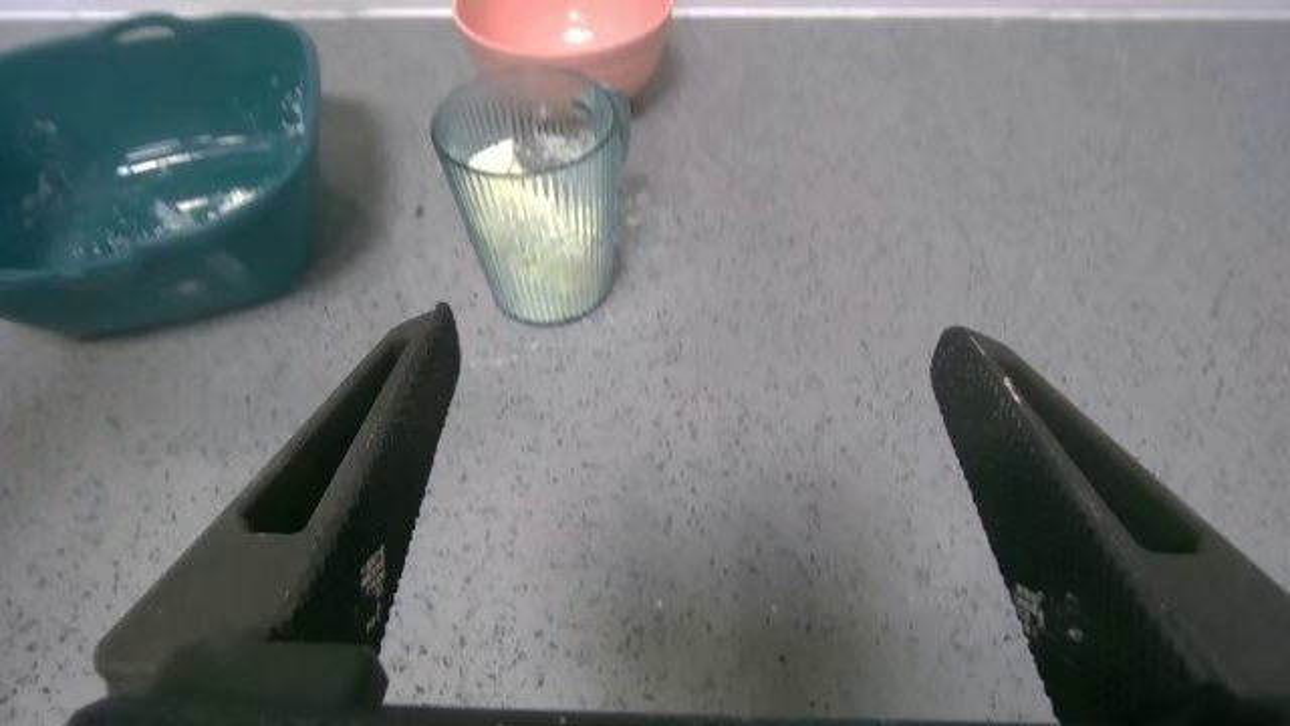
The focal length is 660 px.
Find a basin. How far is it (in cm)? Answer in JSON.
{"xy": [81, 283], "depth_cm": 29.5}
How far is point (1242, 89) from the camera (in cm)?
49.0
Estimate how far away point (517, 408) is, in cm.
33.3
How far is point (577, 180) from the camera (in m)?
0.292
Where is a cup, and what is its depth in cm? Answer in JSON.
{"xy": [531, 198], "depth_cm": 28.9}
